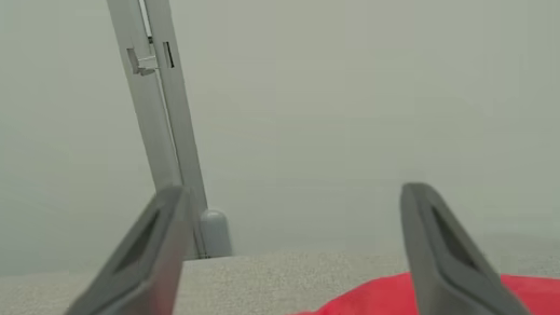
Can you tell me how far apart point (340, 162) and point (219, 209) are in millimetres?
193

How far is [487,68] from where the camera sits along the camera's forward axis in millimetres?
706

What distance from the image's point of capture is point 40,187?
755 mm

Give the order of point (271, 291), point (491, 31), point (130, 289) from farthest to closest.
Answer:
1. point (491, 31)
2. point (271, 291)
3. point (130, 289)

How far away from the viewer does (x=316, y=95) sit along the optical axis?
0.716m

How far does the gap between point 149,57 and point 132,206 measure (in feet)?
0.732

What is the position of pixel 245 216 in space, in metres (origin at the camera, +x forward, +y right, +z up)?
(0.796, -0.051, -0.088)

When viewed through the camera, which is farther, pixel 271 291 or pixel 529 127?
pixel 529 127

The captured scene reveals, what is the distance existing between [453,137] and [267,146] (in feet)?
0.862

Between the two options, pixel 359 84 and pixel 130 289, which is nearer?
pixel 130 289

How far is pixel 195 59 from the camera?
69.2 cm

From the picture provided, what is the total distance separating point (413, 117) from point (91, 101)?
43.7cm

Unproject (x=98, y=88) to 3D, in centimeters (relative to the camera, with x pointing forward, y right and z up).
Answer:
(69.7, -23.9, 9.1)

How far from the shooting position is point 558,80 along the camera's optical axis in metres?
0.715

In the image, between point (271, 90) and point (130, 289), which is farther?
point (271, 90)

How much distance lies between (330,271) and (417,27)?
0.383 meters

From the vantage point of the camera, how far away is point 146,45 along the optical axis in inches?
26.72

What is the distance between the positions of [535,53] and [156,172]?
1.769ft

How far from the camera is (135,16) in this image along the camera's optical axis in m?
0.661

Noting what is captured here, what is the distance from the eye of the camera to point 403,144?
749mm

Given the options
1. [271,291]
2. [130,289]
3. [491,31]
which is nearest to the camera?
[130,289]

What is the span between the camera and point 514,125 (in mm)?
741

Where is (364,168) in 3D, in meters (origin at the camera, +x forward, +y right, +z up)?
(0.764, 0.121, -0.016)
